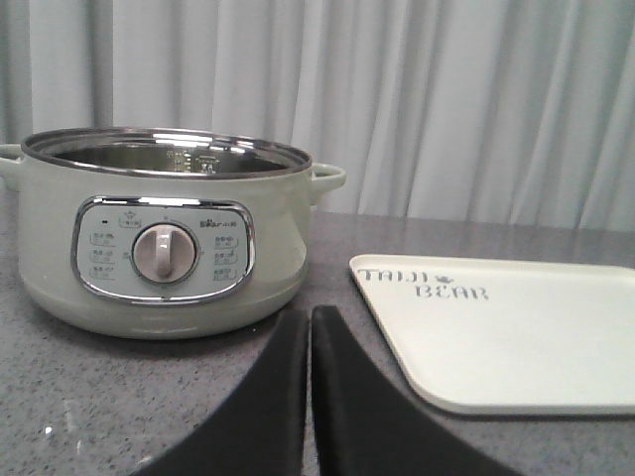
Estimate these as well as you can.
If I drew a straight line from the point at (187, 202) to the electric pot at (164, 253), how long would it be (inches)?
1.4 inches
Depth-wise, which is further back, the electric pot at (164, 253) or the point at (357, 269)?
The point at (357, 269)
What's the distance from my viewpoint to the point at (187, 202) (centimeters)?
32.7 centimeters
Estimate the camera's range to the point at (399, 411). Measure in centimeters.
7.3 centimeters
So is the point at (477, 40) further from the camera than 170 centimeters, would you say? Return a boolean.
False
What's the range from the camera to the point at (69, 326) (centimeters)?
38.8 centimeters
